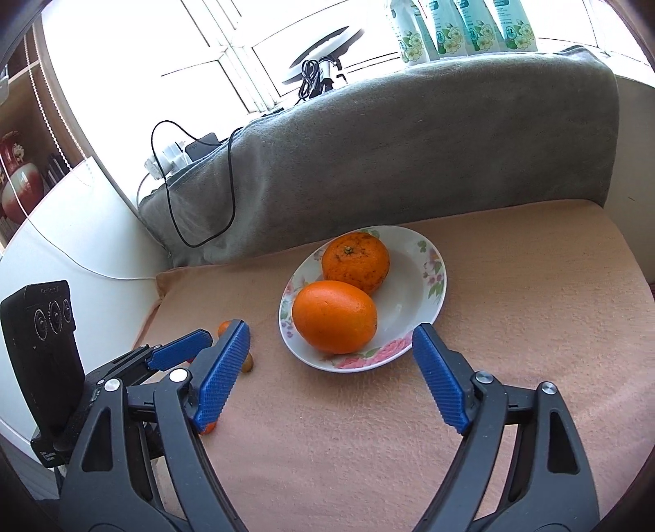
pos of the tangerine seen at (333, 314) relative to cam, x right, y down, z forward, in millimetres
(3, 44, 196)
